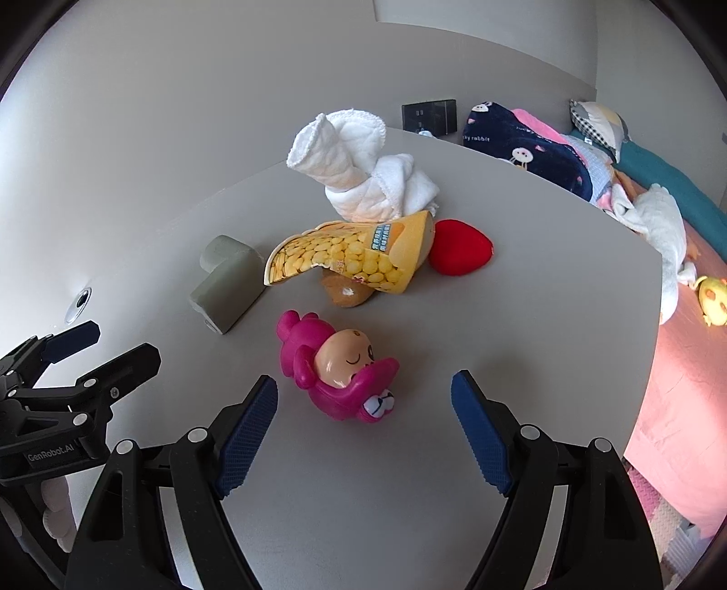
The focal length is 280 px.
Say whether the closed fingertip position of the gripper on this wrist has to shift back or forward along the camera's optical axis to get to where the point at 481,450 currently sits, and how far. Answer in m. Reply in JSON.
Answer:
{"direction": "back", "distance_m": 0.050}

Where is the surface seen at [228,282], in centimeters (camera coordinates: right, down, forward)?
(-8.5, -1.5, 16.1)

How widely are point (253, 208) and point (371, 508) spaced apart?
0.974 feet

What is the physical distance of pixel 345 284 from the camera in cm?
15.7

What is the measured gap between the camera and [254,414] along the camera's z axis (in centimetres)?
8.9

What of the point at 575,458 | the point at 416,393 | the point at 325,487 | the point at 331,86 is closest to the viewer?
the point at 575,458

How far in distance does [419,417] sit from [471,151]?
361mm

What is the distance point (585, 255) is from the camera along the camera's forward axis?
185mm

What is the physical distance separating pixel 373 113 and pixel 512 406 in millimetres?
487

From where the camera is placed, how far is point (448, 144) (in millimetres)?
354

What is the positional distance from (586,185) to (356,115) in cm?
47.9

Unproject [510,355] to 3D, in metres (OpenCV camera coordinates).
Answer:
(0.084, 0.028, 0.143)

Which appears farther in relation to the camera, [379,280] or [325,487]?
[379,280]

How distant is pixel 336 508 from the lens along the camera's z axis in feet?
0.339

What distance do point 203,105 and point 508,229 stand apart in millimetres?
381

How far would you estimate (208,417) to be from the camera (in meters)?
0.137

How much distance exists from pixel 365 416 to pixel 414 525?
59 millimetres

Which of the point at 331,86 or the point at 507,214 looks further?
the point at 331,86

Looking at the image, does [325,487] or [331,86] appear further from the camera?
[331,86]

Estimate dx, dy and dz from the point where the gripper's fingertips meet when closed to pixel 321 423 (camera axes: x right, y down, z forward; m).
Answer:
(-0.022, 0.023, 0.002)

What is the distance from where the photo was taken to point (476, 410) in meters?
0.088

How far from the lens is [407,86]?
403 millimetres

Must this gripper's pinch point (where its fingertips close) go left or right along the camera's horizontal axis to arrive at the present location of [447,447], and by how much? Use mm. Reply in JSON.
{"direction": "right", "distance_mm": 39}

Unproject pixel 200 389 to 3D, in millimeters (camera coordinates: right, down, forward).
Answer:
(-103, 52, 149)

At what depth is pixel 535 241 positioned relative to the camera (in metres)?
0.200

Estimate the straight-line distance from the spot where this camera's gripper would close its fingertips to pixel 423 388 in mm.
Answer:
32

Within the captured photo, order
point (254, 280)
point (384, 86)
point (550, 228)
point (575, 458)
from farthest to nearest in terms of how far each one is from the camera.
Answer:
point (384, 86) → point (550, 228) → point (254, 280) → point (575, 458)
